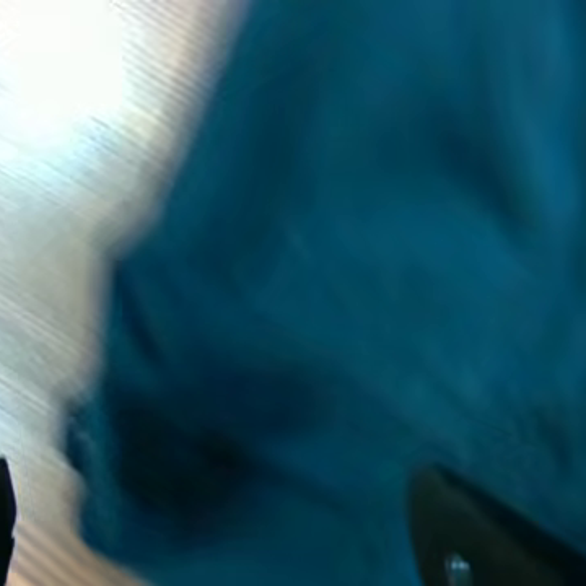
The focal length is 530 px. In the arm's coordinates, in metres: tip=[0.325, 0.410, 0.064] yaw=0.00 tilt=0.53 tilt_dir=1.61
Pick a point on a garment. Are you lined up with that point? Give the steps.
Garment: at (430, 282)
Going straight down, the gripper lands at: (227, 424)
Error right in the picture ≈ 0.065 m
Error up in the picture ≈ 0.046 m
Picture right, in the arm's axes = (cos(yaw), sin(yaw)) = (cos(0.00), sin(0.00)) = (1.000, 0.000)
Picture up, in the arm's axes = (-sin(yaw), cos(yaw)) = (0.000, 1.000)
Move = error right * picture right + error up * picture up = 0.065 * (1.000, 0.000) + 0.046 * (0.000, 1.000) = (0.065, 0.046) m
Target = tip + move = (0.325, 0.410) + (0.065, 0.046) = (0.390, 0.456) m
Length of the move = sqrt(0.065^2 + 0.046^2) = 0.080 m
Lined up (within 0.02 m)? 0.080 >= 0.02, so no
